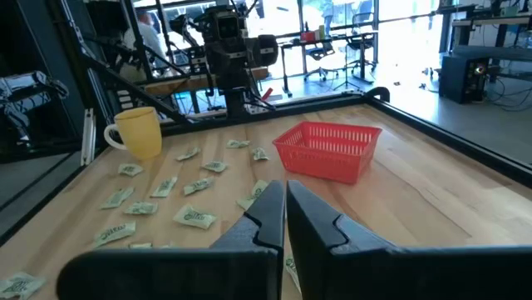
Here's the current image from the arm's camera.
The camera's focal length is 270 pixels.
- Should the hand be moved left or right to match up with the small packet near (189, 217)?
- Left
- In the approach direction, what's the distance between the fingertips and the small packet near (189, 217)? Give it in inches.
- 8.7 inches
- Estimate the distance between the fingertips and the red basket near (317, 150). Give it in inches.
- 11.9 inches
